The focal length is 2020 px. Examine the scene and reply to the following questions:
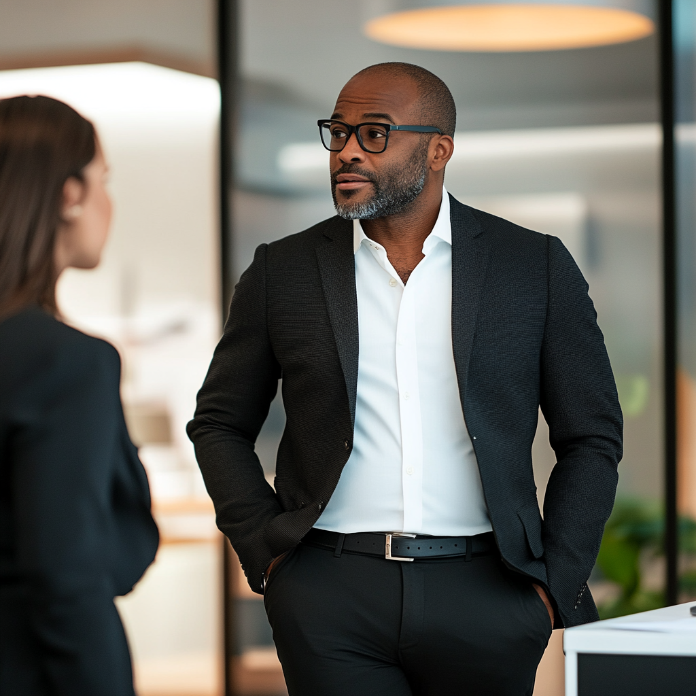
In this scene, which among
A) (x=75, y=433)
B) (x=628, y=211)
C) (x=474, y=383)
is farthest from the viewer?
(x=628, y=211)

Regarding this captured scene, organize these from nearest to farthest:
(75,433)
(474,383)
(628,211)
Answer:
(75,433)
(474,383)
(628,211)

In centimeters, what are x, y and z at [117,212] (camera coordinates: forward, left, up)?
(786, 90, 53)

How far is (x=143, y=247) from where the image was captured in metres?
7.82

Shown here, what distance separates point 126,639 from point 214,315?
15.9ft

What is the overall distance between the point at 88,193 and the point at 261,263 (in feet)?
5.70

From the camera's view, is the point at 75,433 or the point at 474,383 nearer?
the point at 75,433

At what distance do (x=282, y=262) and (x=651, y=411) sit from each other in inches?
107

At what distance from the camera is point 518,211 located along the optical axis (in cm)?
724

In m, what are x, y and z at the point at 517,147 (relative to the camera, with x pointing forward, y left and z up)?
(7.26, -0.61, 0.72)

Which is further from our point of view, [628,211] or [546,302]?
[628,211]

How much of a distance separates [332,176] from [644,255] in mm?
2810

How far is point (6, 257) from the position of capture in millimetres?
2844

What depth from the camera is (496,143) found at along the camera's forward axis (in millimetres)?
7273

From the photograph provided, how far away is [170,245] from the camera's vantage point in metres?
7.77

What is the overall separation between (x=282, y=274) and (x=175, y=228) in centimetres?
315

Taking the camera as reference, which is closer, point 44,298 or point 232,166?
point 44,298

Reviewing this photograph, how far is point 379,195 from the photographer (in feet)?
14.5

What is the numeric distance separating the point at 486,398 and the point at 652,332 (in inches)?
116

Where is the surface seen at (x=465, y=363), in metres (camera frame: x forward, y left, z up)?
(4.22, -0.25, -0.03)

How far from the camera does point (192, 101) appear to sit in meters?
7.69

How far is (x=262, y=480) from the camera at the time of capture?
4.63 metres

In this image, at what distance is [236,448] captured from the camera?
4629 millimetres
